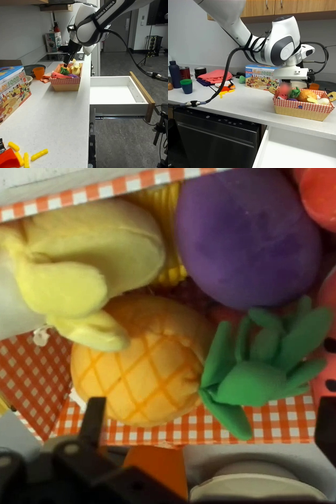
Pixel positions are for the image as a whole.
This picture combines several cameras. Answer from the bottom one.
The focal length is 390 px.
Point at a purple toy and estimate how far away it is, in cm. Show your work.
Location: (244, 236)
Edge pixels: (179, 254), (315, 224)
Size in pixels = √((315 - 179)² + (254 - 224)²) = 139 px
Real size ≈ 6.8 cm
Distance from the camera = focal length · real size / size in pixels = 390 · 6.8 / 139 = 19.1 cm
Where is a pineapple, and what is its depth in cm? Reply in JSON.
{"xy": [137, 367], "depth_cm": 20.8}
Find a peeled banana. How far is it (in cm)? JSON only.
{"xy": [91, 248], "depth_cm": 18.8}
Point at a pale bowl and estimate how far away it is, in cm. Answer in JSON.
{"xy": [256, 481], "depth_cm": 41.2}
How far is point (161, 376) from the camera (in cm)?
20.7
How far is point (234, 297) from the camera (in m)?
0.203
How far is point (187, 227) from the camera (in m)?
0.198
